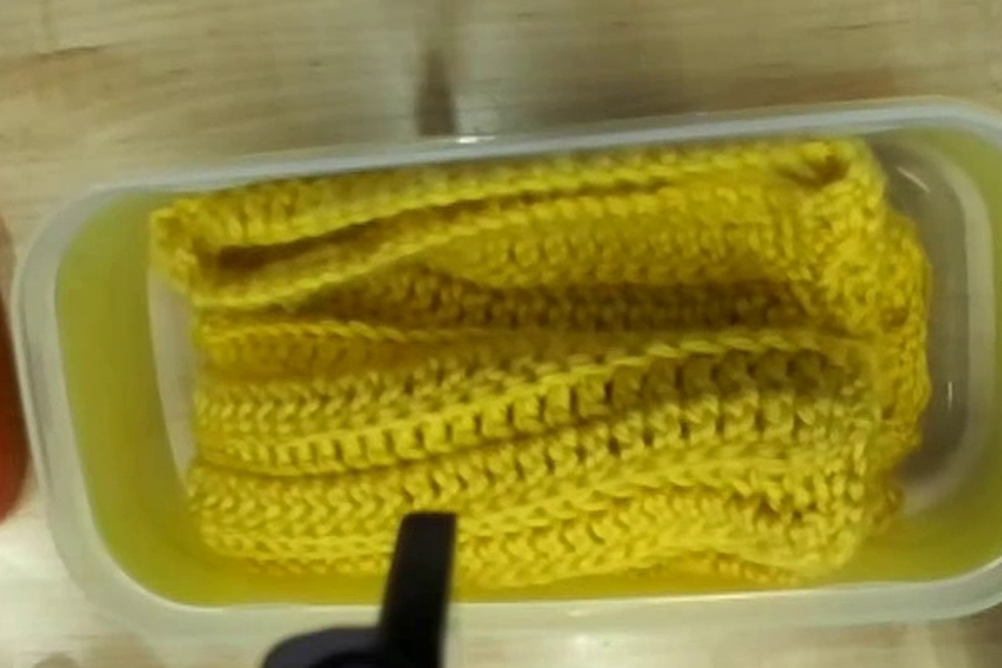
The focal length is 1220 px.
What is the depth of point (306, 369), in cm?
29.0
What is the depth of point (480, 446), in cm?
27.5
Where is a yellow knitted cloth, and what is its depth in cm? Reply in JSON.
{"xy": [580, 349], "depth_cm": 26.6}
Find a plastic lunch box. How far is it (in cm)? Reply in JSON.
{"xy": [972, 541], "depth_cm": 29.8}
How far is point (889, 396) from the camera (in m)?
0.30
